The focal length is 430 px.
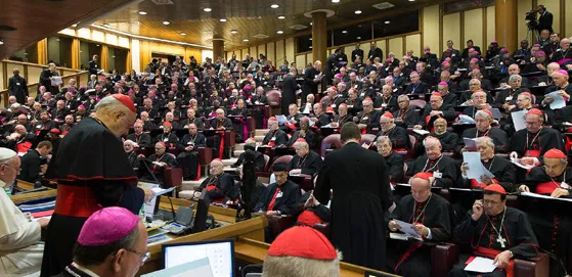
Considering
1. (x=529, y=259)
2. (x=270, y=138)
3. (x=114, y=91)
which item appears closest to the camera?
(x=529, y=259)

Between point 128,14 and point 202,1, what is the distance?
4.25 meters

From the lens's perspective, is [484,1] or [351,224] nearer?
[351,224]

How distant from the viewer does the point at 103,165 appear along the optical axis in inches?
89.4

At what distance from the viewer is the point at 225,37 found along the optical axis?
76.8 ft

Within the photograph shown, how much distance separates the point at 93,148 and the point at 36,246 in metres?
0.93

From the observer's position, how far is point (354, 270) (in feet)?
7.36

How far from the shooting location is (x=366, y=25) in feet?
64.8

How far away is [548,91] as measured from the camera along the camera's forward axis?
25.1 feet

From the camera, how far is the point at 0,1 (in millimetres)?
4542

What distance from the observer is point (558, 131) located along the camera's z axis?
227 inches

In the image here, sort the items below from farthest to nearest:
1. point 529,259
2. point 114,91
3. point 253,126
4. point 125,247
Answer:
point 114,91
point 253,126
point 529,259
point 125,247

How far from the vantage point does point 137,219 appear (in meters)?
1.51

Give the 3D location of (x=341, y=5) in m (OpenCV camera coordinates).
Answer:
(2.22, -5.35, 17.24)

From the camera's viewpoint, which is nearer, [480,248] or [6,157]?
[6,157]

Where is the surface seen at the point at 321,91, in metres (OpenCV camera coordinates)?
(1.12, -1.48, 13.47)

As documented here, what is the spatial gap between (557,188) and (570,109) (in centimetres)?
284

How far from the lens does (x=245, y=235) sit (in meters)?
2.93

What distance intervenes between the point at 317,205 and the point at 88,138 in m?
3.72

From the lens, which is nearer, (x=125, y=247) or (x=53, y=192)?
(x=125, y=247)

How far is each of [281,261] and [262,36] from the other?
23.0 meters

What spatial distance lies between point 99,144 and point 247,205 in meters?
1.60

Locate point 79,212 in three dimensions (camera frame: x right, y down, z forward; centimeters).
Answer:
(-111, 40, 232)
